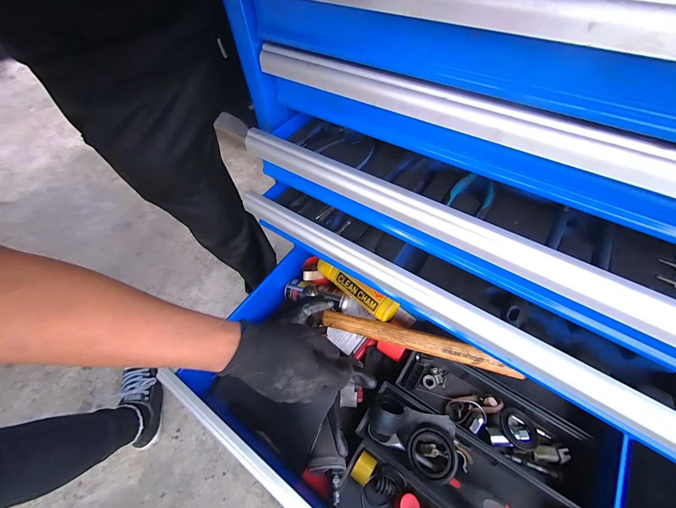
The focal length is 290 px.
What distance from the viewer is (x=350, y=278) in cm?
53.6

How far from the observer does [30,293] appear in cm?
22.8

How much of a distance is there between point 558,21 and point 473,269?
0.211 metres

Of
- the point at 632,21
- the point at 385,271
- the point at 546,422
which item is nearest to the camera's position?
the point at 632,21

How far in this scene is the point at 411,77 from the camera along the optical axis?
10.45 inches

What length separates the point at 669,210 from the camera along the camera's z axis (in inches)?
8.54

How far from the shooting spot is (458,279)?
36.4 cm

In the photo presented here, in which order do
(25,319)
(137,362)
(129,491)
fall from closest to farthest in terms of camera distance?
(25,319) → (137,362) → (129,491)

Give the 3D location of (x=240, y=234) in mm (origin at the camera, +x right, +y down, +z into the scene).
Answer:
(-238, -48, 698)

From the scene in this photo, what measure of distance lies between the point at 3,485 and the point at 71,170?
5.139 feet

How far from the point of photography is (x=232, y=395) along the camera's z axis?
53.3 centimetres

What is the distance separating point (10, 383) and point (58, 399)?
0.189 metres

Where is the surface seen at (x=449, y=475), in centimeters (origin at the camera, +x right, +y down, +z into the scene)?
(15.8, 31.3, 40.5)

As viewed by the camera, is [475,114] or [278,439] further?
[278,439]

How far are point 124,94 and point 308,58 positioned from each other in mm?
265

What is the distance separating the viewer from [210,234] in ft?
2.103

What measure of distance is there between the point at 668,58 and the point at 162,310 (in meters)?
0.417

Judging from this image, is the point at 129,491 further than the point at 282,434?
Yes

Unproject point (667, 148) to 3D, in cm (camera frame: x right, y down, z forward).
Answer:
(22.4, -7.1, 19.5)

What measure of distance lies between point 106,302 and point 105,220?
57.79 inches

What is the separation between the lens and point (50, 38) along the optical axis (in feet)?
1.111

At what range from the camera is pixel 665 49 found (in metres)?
0.157
